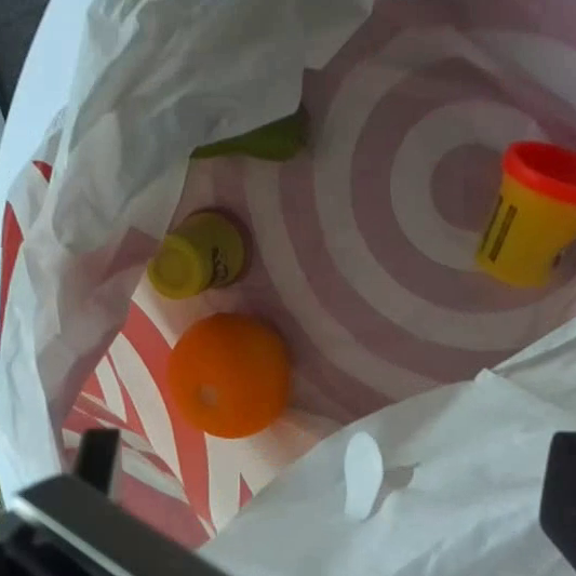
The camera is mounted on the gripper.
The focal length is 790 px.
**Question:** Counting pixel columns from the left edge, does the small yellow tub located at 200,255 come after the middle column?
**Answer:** No.

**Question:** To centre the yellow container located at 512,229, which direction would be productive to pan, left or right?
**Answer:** Right.

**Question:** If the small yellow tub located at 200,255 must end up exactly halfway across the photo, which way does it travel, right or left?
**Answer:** Right.

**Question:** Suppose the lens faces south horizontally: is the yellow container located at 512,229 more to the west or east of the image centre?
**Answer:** West.

